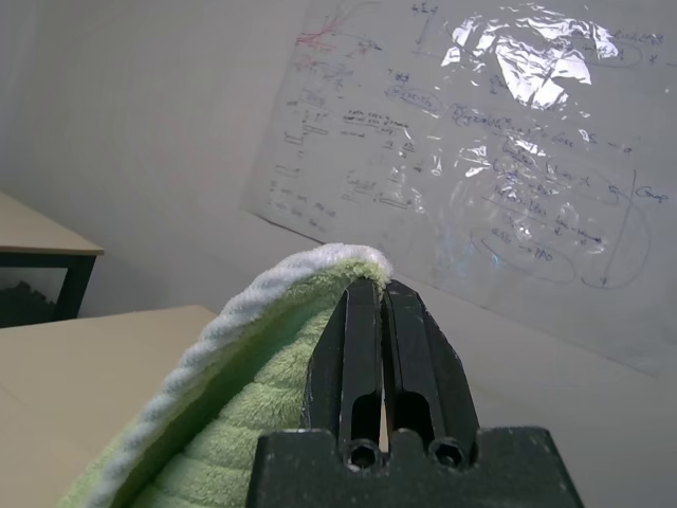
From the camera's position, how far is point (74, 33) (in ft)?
5.095

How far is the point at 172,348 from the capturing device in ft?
2.826

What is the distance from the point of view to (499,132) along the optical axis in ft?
3.359

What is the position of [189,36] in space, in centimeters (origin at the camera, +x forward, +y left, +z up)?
(136.5, 47.2, 73.2)

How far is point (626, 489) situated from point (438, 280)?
61.6cm

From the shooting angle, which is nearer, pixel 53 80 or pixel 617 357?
pixel 617 357

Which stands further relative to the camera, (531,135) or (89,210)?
(89,210)

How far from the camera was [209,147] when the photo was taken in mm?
1338

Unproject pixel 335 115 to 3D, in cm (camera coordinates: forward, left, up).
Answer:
(118.0, -1.0, 40.1)

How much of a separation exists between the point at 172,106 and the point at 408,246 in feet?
3.039

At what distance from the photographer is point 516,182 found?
1009mm

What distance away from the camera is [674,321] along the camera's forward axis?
35.22 inches

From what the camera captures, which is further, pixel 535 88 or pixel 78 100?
pixel 78 100

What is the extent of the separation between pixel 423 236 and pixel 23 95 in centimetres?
169.5

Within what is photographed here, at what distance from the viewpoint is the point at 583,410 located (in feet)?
3.130

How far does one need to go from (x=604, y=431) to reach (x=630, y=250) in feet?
1.359

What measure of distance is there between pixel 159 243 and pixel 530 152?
1168 millimetres

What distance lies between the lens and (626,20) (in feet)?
3.067

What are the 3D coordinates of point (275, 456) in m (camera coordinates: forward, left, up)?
(0.063, 0.009, -0.030)

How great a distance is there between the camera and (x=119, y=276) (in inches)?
58.92

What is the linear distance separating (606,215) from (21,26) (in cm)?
216.3
